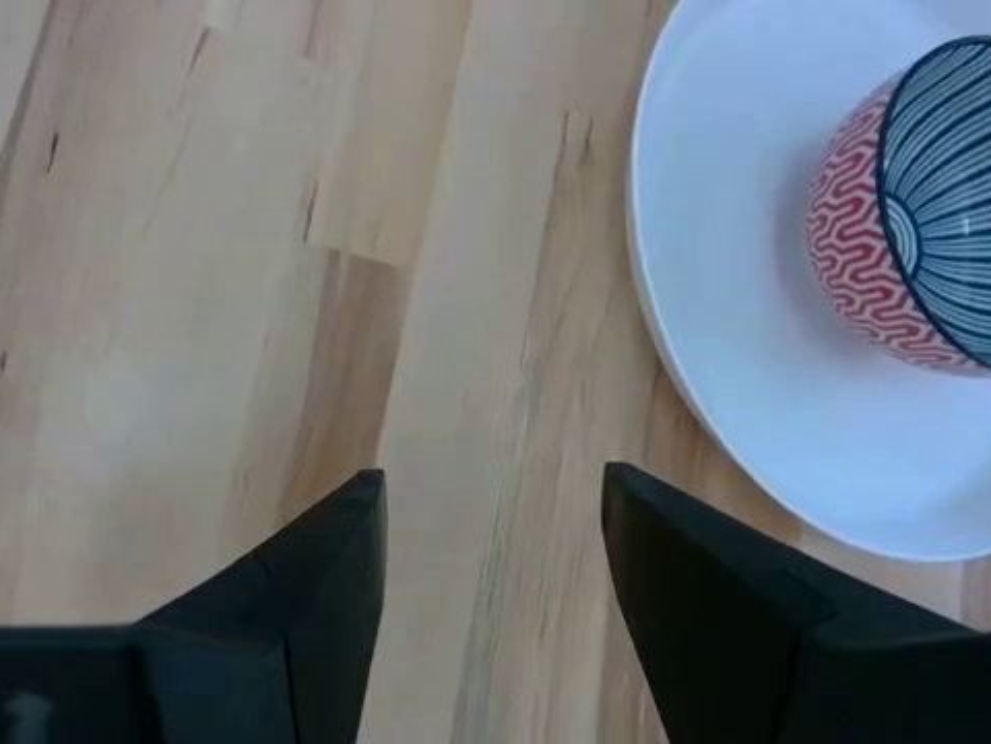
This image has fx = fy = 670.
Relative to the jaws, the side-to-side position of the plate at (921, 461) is 19.8 cm to the right.
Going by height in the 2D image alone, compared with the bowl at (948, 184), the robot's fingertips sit lower.
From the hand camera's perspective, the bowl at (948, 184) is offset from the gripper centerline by 3.8 cm up.
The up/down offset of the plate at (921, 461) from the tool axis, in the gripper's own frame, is 7.3 cm down.
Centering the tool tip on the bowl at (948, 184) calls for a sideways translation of 20.5 cm to the right.
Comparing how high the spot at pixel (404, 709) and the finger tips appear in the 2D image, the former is lower.
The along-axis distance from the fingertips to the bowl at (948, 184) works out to 19.0 cm.
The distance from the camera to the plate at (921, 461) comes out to 28.1 cm.
